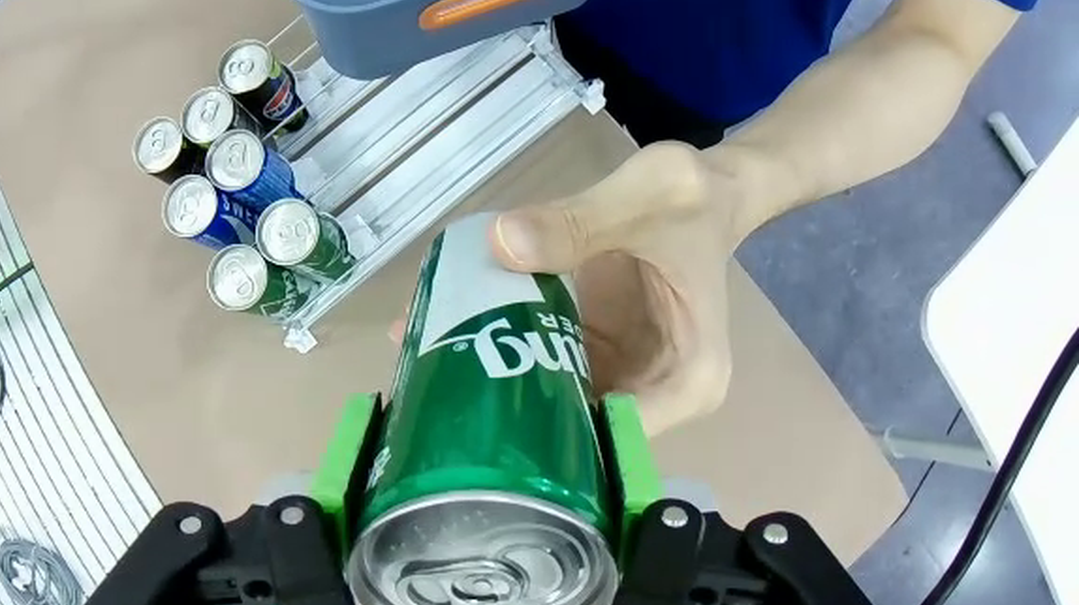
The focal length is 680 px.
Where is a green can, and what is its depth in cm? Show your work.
Location: (299, 237)
Endpoints: (293, 268), (321, 213)
Apparent span = √((321 − 293)² + (268 − 213)²) = 62 px
Actual span ≈ 4.7 cm
Distance = focal length × actual span / apparent span = 680 × 4.7 / 62 = 51.5 cm
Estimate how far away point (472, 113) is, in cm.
65.1
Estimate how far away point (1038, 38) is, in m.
1.472
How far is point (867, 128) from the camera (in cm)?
31.0
